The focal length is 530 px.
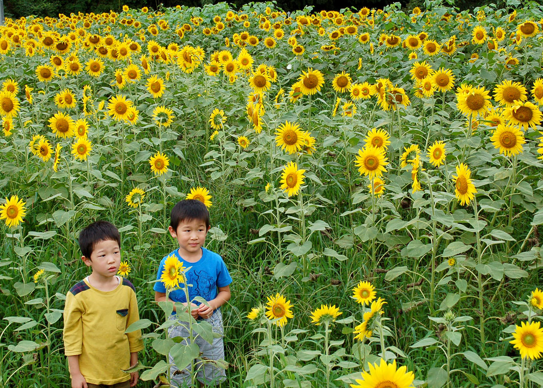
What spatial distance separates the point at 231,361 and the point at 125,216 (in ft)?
5.79

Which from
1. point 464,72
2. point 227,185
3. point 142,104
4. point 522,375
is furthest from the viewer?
point 464,72

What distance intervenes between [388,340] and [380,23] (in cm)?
723

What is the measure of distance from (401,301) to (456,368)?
59cm

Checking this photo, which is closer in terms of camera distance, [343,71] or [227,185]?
[227,185]

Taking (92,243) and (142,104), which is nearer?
(92,243)

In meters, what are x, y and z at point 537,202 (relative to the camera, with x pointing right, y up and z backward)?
(1.68, -0.05, -3.37)

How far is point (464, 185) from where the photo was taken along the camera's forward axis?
9.20 ft

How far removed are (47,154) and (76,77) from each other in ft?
11.3

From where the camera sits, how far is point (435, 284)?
3.26m

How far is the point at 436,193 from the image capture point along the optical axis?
119 inches

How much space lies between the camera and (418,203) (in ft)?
9.71

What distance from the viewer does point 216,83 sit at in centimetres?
612

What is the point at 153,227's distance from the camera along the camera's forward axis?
4113 mm

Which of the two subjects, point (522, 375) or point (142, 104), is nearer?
point (522, 375)

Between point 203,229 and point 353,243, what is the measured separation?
1140mm

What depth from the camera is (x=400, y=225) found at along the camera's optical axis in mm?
3000

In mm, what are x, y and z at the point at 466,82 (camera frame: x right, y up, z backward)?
(2014, 1148, -5508)

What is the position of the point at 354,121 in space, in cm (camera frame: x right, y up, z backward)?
(71, 62, -454)

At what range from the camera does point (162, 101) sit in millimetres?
5297

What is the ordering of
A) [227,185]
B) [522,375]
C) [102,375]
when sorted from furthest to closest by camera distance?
1. [227,185]
2. [102,375]
3. [522,375]

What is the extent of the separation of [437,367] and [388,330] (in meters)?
0.31

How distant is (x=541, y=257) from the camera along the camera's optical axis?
2.89m
